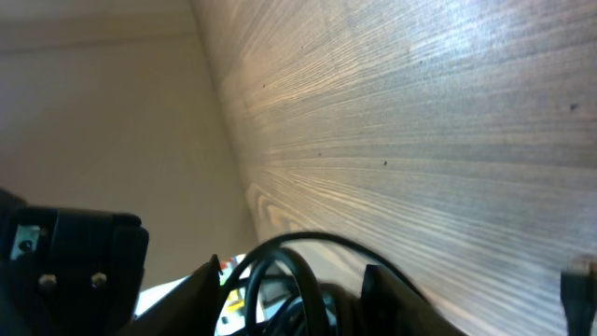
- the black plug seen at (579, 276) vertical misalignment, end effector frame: 63 millimetres down.
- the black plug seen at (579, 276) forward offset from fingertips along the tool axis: 66 millimetres.
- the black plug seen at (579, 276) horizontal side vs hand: Right.
